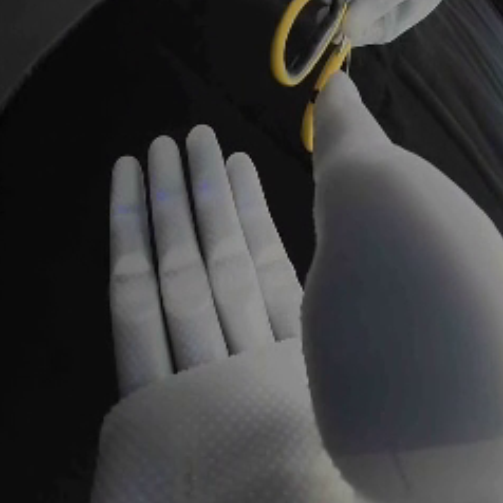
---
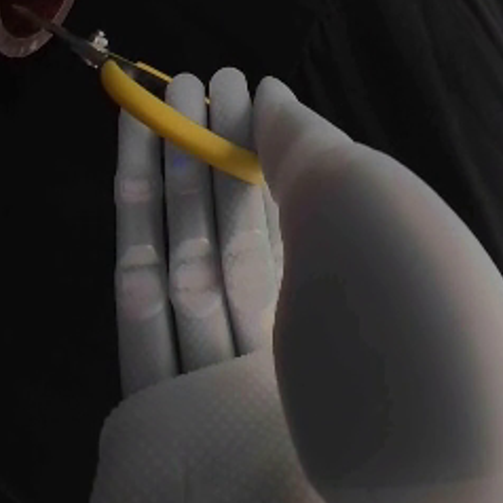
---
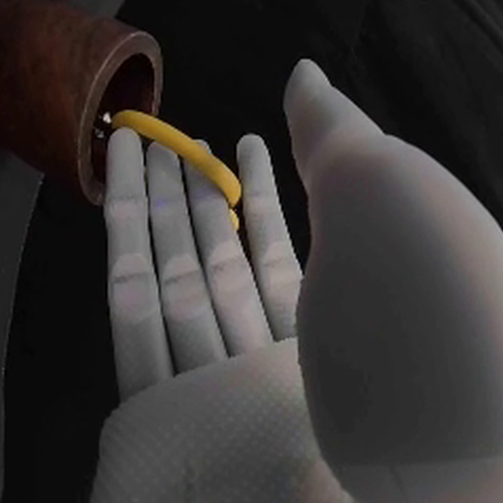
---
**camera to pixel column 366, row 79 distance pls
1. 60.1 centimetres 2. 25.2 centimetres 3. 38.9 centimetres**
1

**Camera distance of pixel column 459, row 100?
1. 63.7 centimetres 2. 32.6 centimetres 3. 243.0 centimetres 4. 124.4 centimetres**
1

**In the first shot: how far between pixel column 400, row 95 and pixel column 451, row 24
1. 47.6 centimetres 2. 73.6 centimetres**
2

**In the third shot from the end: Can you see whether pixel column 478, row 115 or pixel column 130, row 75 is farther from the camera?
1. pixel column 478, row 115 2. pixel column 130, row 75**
1

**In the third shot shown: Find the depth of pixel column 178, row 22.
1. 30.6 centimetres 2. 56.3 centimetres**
2

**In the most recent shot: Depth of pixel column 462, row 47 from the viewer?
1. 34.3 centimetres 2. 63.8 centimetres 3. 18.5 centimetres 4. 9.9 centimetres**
2

